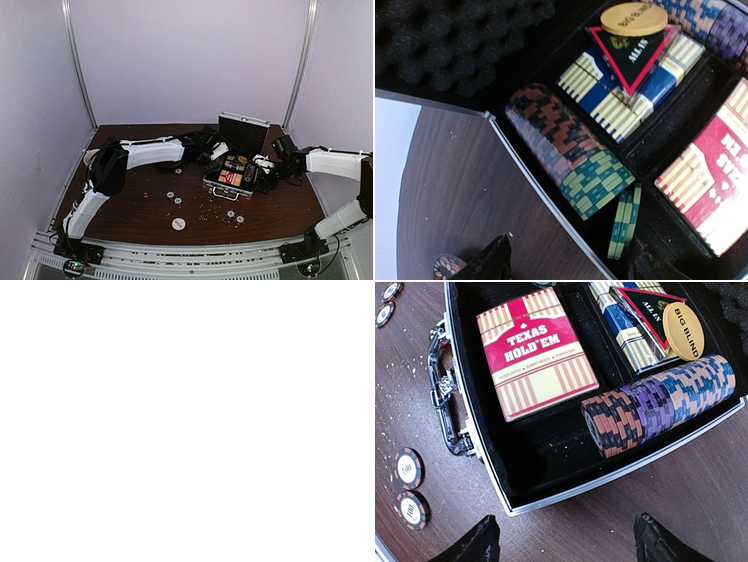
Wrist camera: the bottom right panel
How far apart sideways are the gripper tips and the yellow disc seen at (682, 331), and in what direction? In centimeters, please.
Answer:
8 centimeters right
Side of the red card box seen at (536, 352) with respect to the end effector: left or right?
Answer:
left
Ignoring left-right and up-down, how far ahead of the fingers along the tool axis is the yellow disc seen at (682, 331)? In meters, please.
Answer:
approximately 0.07 meters
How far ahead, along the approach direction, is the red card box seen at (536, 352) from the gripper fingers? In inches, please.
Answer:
approximately 3 inches
